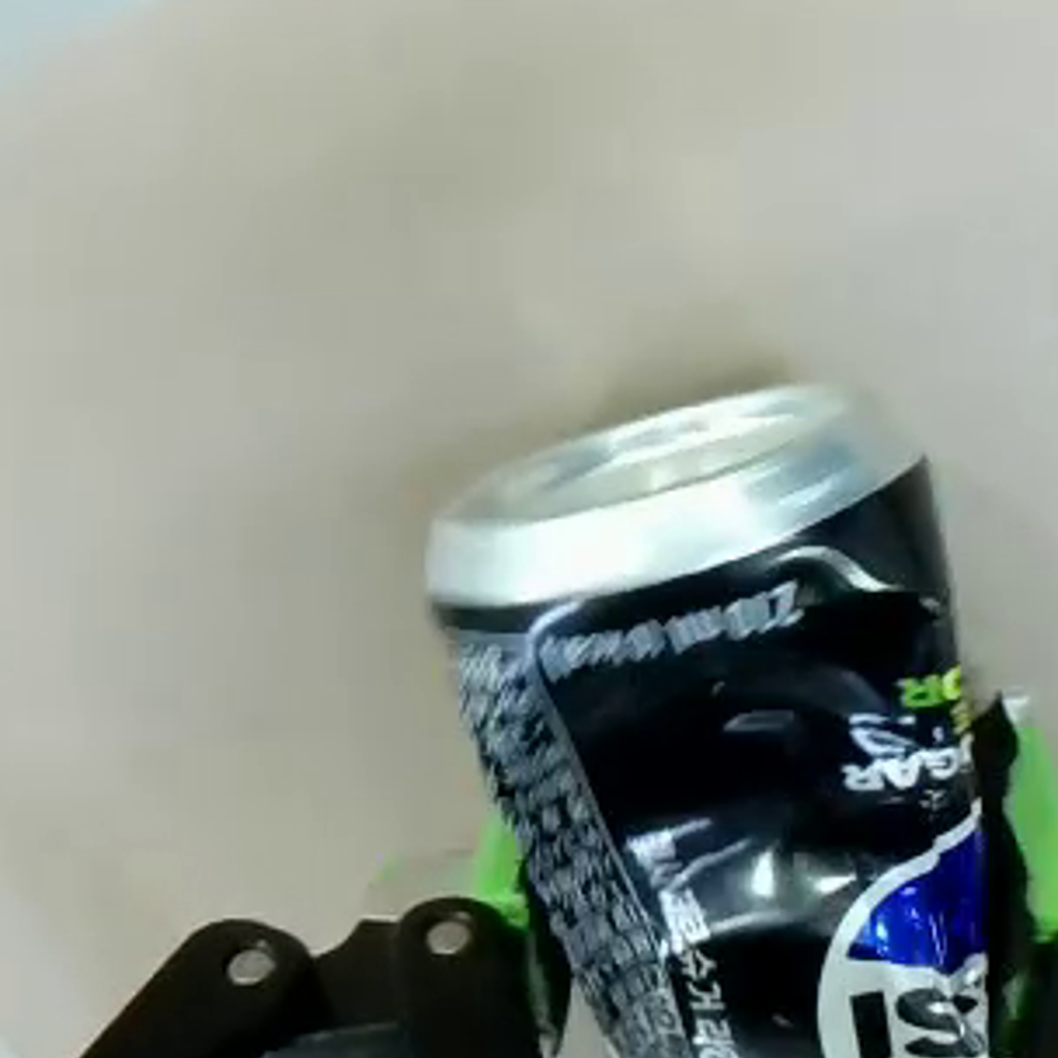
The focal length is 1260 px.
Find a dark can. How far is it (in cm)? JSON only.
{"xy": [694, 603], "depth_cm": 10.4}
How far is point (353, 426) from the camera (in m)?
0.151
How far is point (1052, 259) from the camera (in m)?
0.145
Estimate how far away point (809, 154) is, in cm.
14.3
